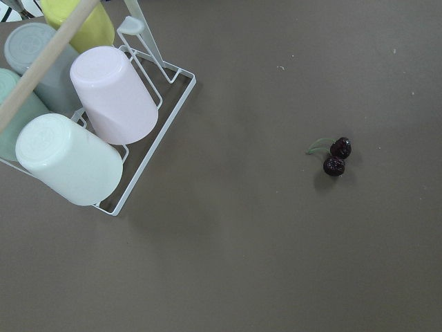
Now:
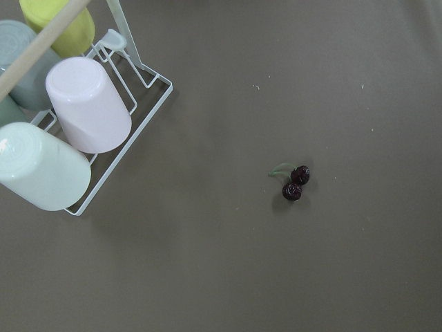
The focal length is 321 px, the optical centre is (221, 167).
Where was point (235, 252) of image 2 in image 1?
[280, 237]
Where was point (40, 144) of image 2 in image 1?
[69, 132]
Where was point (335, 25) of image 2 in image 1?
out of view
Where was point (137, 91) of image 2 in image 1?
[161, 88]
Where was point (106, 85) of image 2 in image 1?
[128, 68]
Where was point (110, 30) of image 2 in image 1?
[127, 18]
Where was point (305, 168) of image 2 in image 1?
[345, 139]
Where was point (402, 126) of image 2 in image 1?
out of view
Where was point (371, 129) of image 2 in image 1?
[412, 93]
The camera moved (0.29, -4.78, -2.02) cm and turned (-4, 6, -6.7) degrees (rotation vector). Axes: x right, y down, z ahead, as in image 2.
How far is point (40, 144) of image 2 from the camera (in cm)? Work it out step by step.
Same point in image 1: (69, 132)
Lens distortion: small
Corrected for the turn = (69, 132) rotated by (4, -6, 6.7) degrees = (30, 86)
Disparity in y = 86 - 144 = -58 px
Pixels from centre = 86 - 167 = -81 px
Depth = (focal length * move down - pixels from centre * move ahead) / disparity = (321 * (-4.78) - (-81) * (-2.02)) / (-58) = (-1534.38 - 163.62) / (-58) = -1698 / (-58) = 29.3 cm
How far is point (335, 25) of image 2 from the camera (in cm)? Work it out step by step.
Same point in image 1: out of view, so can't triangulate
Depth ≈ 51.6 cm
